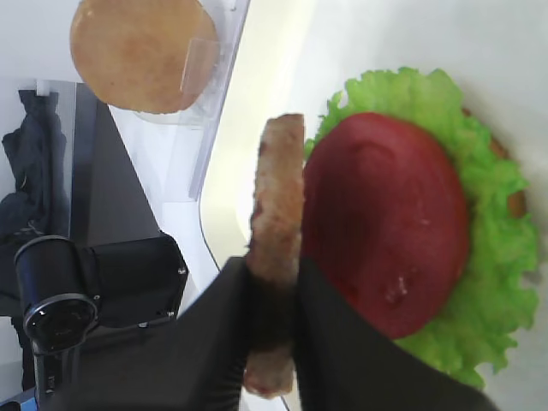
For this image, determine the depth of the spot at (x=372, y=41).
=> Depth: 18.3cm.
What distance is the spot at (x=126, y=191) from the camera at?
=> I'd say 60.4cm.
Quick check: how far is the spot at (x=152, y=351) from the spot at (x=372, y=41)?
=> Approximately 15.9cm.
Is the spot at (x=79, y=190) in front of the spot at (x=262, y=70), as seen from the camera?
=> no
